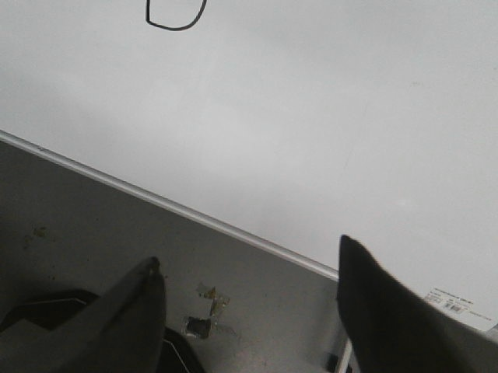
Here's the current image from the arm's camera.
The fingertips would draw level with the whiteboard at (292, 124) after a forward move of 26.2 centimetres.
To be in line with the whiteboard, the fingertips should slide 3.9 centimetres to the right.
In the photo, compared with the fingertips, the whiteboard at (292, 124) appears higher.
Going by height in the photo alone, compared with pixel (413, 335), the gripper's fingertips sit higher.
